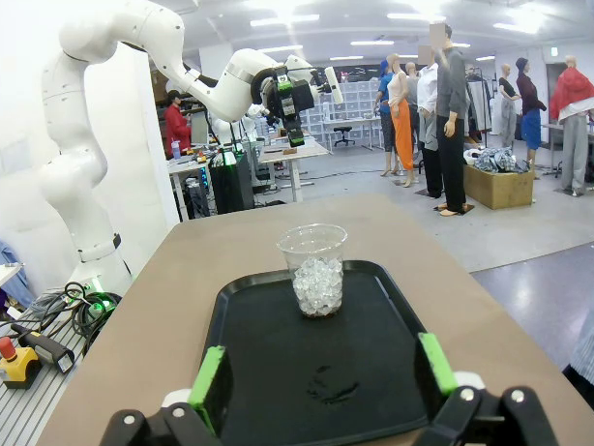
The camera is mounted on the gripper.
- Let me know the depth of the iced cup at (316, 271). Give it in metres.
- 0.419 m
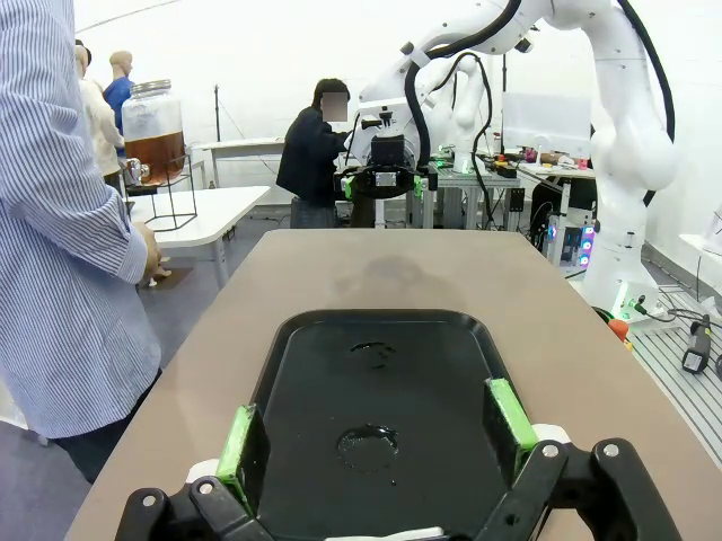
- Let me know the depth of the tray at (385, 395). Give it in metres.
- 0.419 m
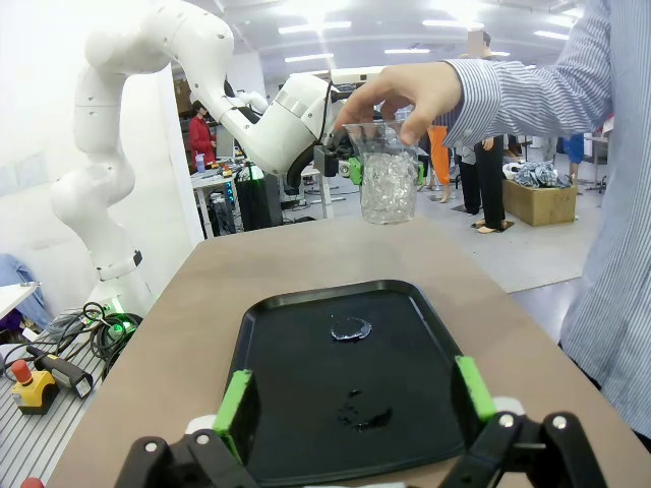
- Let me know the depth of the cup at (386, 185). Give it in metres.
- 0.365 m
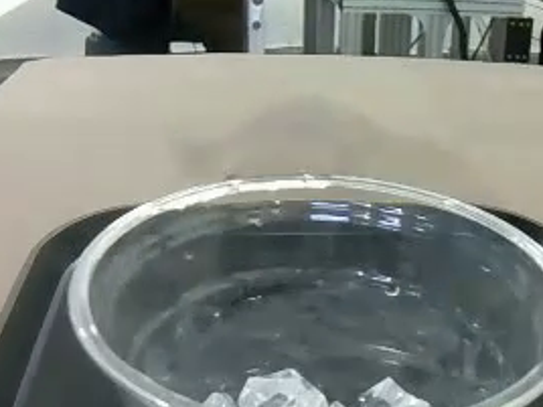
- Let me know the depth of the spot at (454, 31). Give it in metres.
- 2.418 m
